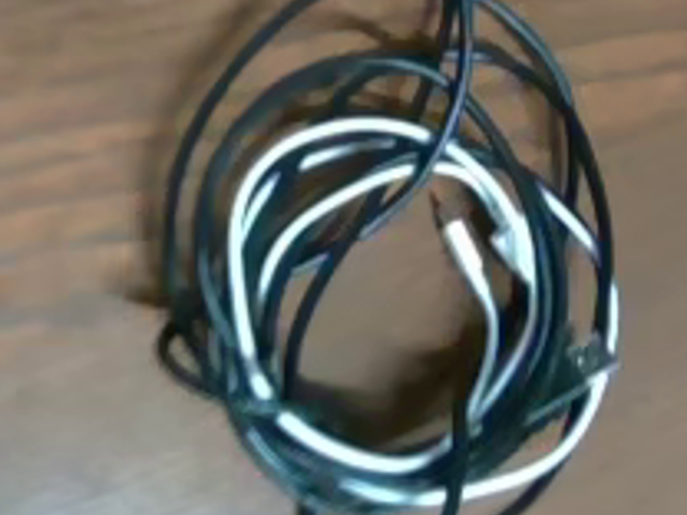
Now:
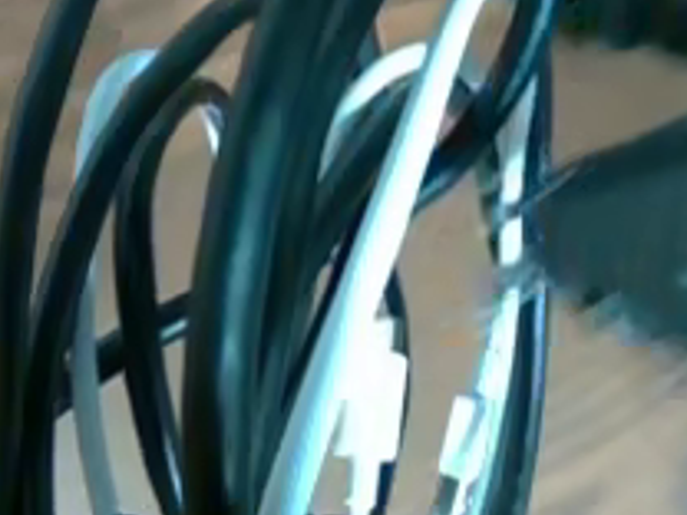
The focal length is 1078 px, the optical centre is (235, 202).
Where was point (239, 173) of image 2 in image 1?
moved
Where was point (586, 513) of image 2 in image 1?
out of view
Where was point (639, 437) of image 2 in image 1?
out of view
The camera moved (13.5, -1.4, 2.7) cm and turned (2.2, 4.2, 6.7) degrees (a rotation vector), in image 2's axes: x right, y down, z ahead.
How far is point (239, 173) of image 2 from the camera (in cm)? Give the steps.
In image 1: it moved, so can't triangulate
Estimated depth ~ 9.0 cm
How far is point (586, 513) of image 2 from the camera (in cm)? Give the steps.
In image 1: out of view, so can't triangulate
Estimated depth ~ 40.7 cm
